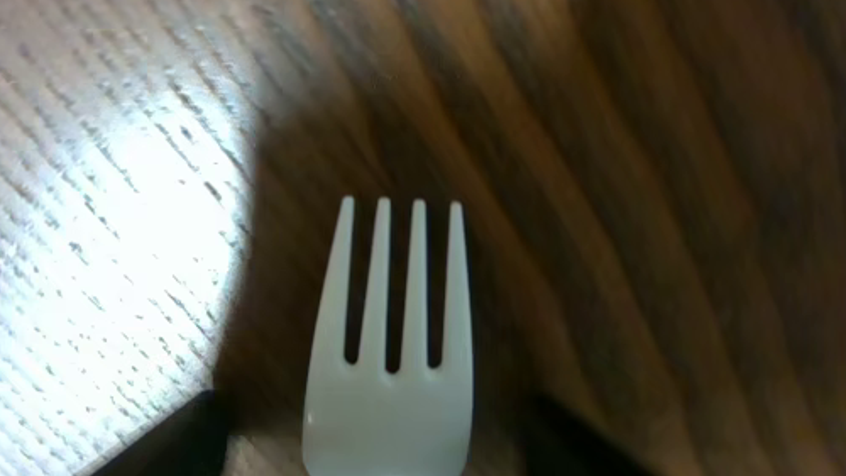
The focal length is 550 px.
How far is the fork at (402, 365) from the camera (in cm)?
8.4
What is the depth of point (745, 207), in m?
0.081
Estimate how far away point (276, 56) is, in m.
0.074
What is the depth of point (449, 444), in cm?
8.6
